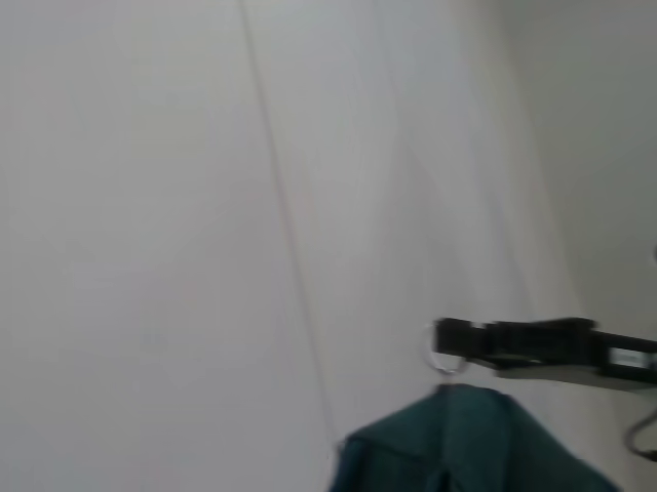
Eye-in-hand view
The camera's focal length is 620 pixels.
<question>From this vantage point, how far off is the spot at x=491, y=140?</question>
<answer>about 1.397m</answer>
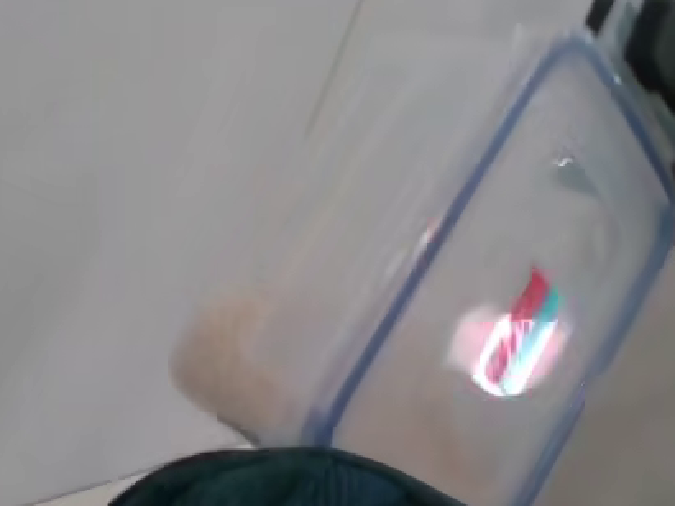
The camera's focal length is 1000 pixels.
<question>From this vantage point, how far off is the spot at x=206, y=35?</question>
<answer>about 0.499m</answer>
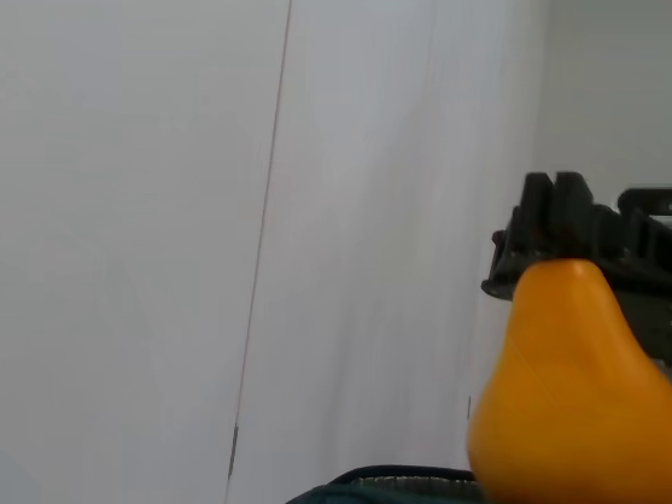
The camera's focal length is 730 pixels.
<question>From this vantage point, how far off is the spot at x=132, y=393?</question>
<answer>about 0.535m</answer>
